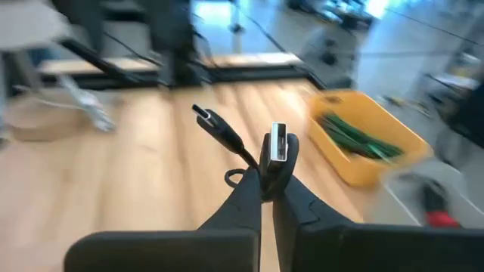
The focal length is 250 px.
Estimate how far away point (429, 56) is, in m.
3.456
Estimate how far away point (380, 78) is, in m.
2.779
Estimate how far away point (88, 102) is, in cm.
47.2
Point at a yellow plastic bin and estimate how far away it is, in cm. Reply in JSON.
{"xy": [360, 169], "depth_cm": 39.6}
